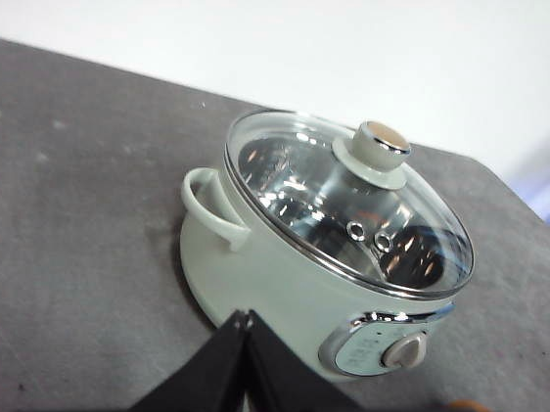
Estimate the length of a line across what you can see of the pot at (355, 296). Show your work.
Real size ≈ 22.1 cm
Opposite edges: (189, 172), (453, 298)
Apparent size = √((453 − 189)² + (298 − 172)²) = 293 px
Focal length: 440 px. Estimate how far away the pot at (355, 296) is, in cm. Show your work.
Depth = focal length × real size / apparent size = 440 × 22.1 / 293 = 33.2 cm
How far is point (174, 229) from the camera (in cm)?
47.5
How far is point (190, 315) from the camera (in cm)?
39.9
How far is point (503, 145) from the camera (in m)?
1.083
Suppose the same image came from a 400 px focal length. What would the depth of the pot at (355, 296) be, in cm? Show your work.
Depth = focal length × real size / apparent size = 400 × 22.1 / 293 = 30.2 cm
